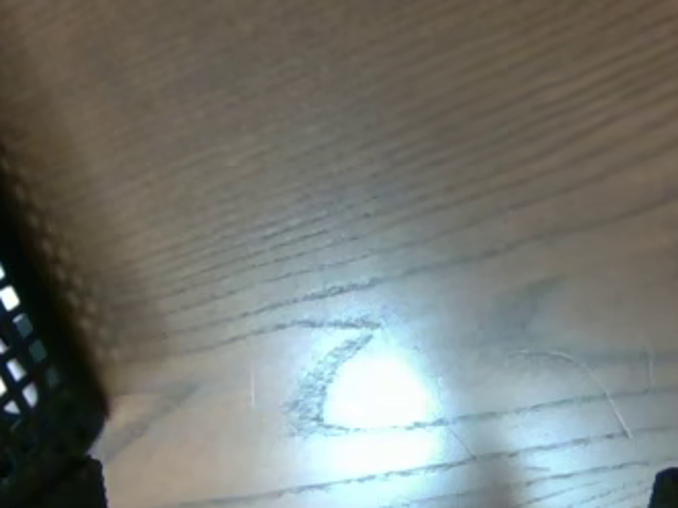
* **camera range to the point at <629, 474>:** 276 mm
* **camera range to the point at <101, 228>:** 280 mm
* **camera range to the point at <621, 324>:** 256 mm
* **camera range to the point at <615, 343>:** 259 mm
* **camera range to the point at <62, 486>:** 87 mm
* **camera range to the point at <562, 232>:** 249 mm
